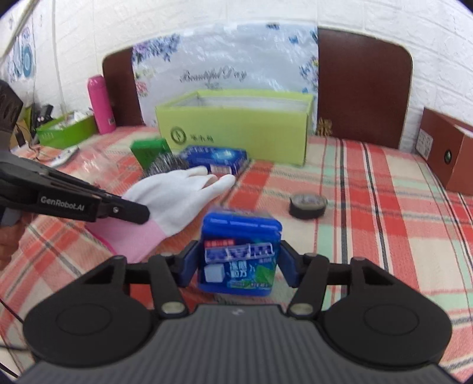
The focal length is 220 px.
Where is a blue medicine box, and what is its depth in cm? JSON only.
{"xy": [219, 160], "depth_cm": 33.4}
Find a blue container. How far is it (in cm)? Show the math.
Location: (240, 243)
Endpoints: (202, 249), (277, 257)
Apparent size = sqrt((277 - 202)^2 + (257 - 249)^2) = 75 px
Real size ≈ 4.3 cm
Distance = focal length * real size / apparent size = 220 * 4.3 / 75 = 12.6 cm
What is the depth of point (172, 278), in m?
0.074
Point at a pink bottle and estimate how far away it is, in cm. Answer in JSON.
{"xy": [96, 84], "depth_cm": 50.7}
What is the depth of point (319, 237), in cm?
22.7
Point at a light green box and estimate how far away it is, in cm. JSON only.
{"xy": [265, 123], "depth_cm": 31.8}
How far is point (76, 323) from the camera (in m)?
0.039
